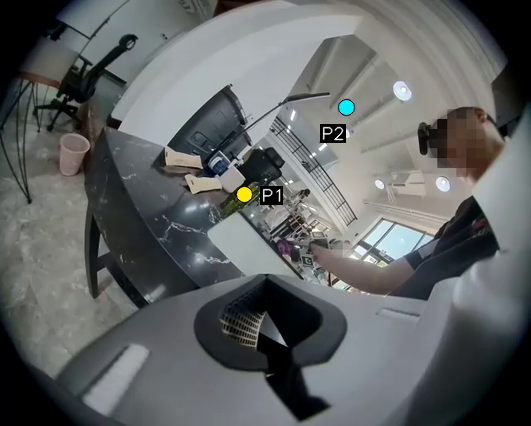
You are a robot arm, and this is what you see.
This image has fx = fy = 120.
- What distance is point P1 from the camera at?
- 53 cm
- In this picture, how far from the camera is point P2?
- 339 cm
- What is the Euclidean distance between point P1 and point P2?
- 584 cm
